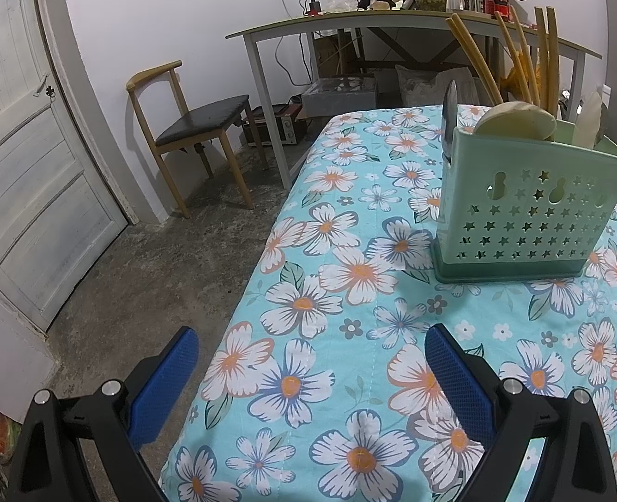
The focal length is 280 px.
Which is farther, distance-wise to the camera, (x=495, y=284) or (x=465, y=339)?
(x=495, y=284)

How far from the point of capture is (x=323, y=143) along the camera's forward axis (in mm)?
457

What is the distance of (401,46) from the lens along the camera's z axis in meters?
1.332

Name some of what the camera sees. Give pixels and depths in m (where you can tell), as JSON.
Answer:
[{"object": "wooden chair", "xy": [190, 128], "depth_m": 0.973}, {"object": "white door", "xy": [9, 163]}, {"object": "mint-green utensil holder", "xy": [530, 213], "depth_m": 0.173}, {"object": "floral tablecloth", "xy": [357, 290], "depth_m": 0.244}]

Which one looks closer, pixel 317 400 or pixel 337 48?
pixel 317 400

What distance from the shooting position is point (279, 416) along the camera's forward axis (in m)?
0.179

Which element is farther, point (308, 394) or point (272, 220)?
point (272, 220)

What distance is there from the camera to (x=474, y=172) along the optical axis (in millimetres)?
162

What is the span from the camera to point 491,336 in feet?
0.612

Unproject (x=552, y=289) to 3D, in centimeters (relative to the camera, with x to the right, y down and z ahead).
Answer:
(23.2, 3.6, 19.4)

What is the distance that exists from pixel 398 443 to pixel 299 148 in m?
1.578

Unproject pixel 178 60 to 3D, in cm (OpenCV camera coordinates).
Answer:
(-65.2, -94.2, 106.8)

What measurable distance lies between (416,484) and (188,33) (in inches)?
67.65

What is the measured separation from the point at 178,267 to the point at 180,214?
386 mm

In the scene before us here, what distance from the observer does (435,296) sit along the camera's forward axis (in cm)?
22.5

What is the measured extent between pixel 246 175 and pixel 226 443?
139.6 centimetres

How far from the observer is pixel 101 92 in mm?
791

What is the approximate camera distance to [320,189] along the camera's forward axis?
0.352 m
